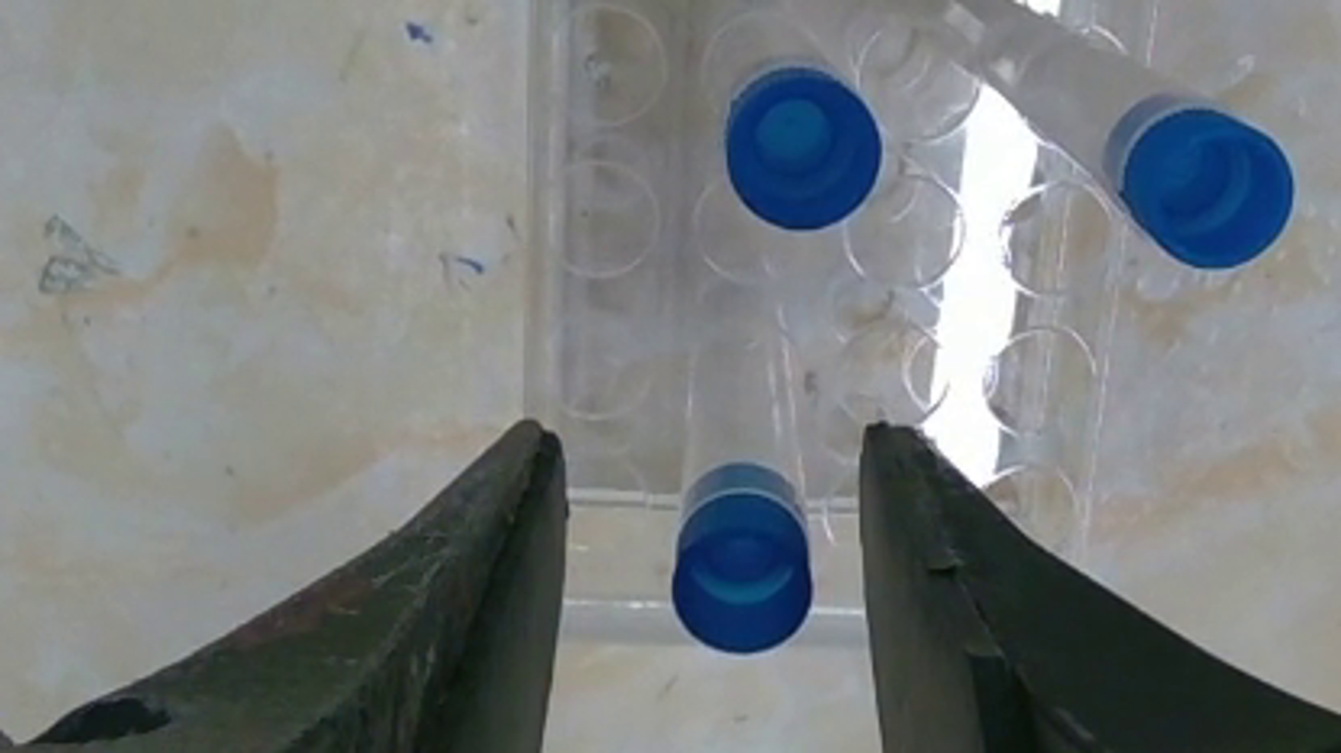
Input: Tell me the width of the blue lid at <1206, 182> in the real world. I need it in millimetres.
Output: 17 mm
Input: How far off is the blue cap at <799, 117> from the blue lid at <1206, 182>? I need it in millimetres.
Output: 36 mm
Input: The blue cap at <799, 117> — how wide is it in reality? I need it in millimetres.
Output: 13 mm
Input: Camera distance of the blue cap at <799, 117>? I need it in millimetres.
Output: 114 mm
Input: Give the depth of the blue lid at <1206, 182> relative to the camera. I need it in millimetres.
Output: 120 mm
